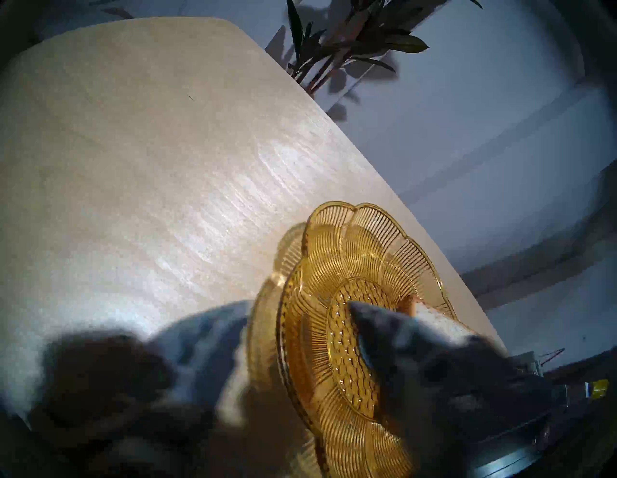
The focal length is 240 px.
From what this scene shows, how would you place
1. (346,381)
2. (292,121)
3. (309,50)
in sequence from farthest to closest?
(309,50), (292,121), (346,381)

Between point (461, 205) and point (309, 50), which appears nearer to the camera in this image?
point (309, 50)

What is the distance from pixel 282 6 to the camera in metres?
1.135

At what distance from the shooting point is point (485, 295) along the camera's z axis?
1897 millimetres

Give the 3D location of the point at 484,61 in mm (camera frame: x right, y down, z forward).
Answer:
(984, -959, 1008)

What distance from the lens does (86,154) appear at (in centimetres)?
10.0

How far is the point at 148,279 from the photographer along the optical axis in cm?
10.1

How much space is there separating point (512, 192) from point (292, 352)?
5.525 feet

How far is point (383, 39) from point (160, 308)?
52.45 inches

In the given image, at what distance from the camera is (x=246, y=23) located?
48.98 inches

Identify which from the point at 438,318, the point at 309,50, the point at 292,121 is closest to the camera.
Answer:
the point at 438,318

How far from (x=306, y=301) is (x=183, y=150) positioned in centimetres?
12.4

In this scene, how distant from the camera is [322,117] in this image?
0.307 m

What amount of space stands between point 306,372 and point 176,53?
269 mm

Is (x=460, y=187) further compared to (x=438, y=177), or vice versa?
(x=438, y=177)

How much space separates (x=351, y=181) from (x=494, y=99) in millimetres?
1505

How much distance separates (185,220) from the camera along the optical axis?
12.5 centimetres

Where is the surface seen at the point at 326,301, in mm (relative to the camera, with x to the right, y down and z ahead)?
(16, 45, 162)

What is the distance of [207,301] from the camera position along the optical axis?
0.375ft

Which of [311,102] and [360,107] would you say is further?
[360,107]

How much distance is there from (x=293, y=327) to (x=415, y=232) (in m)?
0.290

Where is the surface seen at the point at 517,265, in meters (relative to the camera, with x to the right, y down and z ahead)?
(1.751, 0.237, 1.669)

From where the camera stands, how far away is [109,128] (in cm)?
11.4
